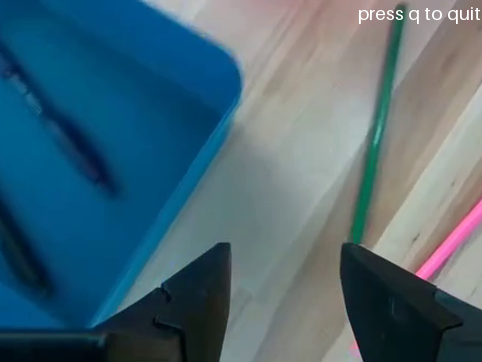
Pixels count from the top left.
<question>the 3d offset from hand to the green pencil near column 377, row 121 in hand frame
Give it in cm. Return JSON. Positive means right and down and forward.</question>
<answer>{"right_cm": 6.5, "down_cm": -2.5, "forward_cm": 13.4}</answer>
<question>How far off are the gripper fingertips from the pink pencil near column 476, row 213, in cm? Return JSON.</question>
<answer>{"answer_cm": 17.1}</answer>
